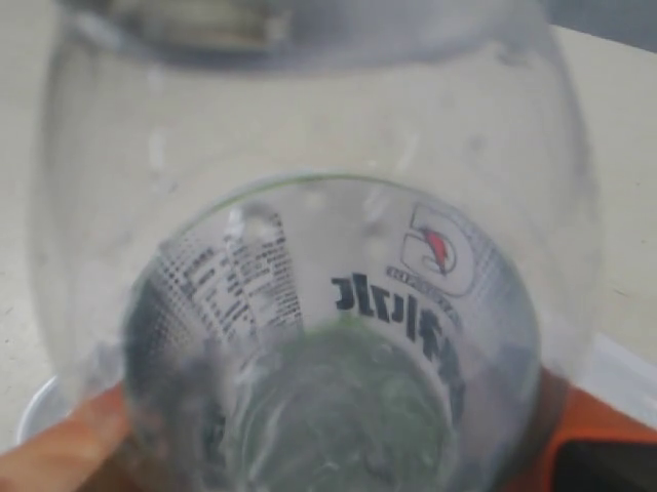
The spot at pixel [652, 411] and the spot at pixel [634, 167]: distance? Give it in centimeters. About 12.2 centimeters apart.
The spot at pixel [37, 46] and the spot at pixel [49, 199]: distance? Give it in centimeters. About 15.3 centimeters apart.
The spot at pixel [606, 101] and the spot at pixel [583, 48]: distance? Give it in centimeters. About 4.5 centimeters apart.
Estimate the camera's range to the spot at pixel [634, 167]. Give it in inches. The depth is 10.1 inches.
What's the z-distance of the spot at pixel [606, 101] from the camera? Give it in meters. About 0.281 meters.
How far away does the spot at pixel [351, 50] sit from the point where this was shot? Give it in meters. Depth: 0.339 meters.
